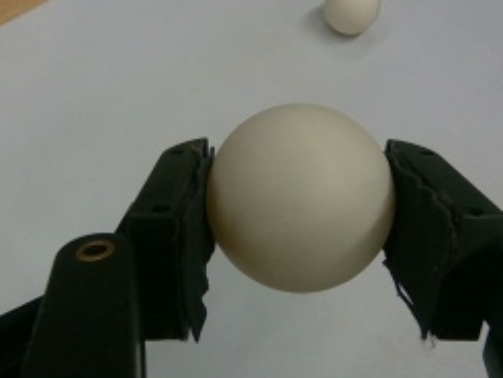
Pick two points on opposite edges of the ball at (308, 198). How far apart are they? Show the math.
True size ≈ 3.8 cm
Endpoints: (207, 198), (393, 198)
Size in the image = 393 − 207 = 186 px
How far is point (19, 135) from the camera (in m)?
0.28
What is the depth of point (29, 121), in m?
0.28
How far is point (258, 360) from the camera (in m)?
0.22
